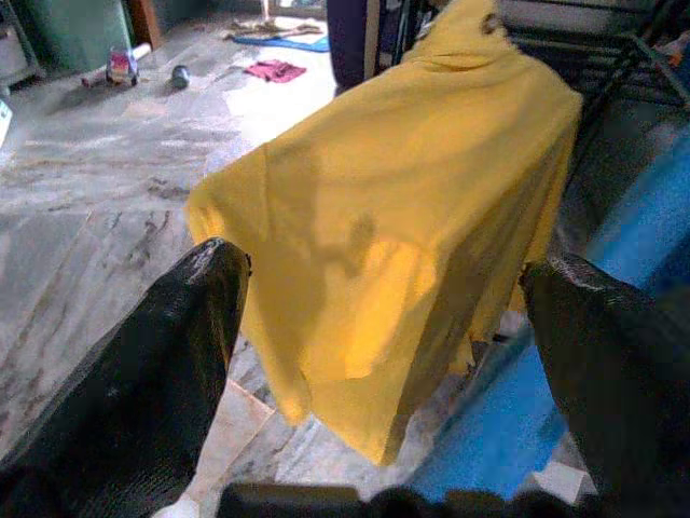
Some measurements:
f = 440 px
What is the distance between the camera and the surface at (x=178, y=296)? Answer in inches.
2.8 inches
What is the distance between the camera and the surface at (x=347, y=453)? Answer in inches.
31.4 inches
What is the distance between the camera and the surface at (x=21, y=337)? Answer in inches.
37.1 inches
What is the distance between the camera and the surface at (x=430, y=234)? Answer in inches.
12.3 inches
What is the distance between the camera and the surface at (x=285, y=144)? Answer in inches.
9.5 inches
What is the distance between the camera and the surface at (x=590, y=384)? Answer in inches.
3.0 inches
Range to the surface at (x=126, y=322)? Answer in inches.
2.6 inches
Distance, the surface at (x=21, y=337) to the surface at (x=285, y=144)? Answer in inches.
39.2 inches
